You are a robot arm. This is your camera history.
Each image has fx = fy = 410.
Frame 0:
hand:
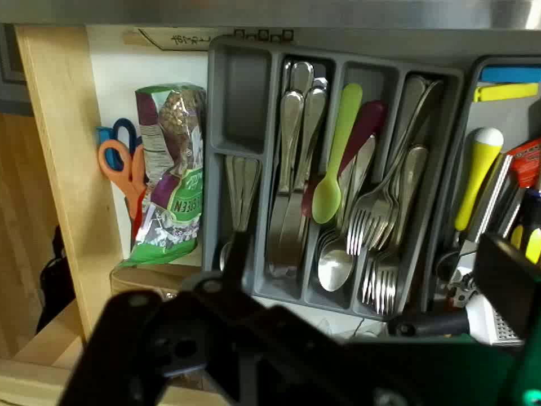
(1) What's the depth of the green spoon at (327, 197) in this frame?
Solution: 18.6 inches
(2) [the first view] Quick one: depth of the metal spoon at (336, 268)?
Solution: 19.4 inches
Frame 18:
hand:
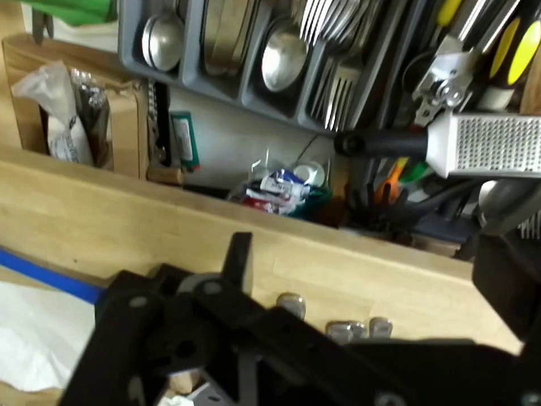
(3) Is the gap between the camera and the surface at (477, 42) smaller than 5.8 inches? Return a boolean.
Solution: False
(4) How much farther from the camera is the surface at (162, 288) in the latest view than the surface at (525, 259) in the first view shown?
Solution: 8.8 inches
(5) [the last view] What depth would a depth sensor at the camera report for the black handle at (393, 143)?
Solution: 15.7 inches
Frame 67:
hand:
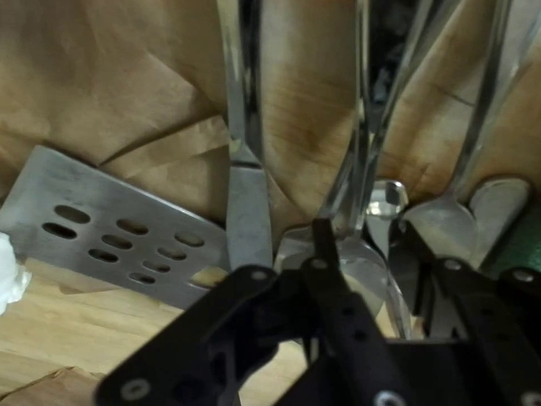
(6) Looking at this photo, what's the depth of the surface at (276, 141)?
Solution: 6.4 inches
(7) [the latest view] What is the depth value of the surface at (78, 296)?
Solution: 10.7 inches
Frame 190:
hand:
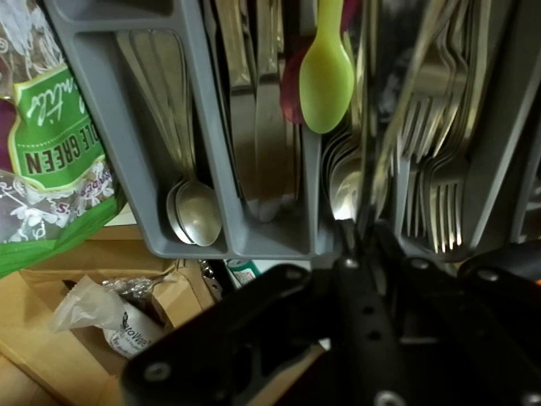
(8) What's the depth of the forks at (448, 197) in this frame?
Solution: 11.4 inches
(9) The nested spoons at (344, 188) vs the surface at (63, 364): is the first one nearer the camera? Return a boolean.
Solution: True
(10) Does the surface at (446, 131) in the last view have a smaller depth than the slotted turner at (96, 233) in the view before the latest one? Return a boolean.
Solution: False
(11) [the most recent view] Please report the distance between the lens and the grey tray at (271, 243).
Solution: 13.2 inches
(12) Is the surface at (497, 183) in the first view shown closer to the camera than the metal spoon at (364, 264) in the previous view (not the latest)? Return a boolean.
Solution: False
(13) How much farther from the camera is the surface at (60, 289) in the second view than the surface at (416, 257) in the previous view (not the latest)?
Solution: 10.6 inches
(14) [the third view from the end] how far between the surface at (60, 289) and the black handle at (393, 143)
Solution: 13.8 inches
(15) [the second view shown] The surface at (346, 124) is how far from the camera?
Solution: 16.6 inches
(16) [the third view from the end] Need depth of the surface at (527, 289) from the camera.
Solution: 4.9 inches
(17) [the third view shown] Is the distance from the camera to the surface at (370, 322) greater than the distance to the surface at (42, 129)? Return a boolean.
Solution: False
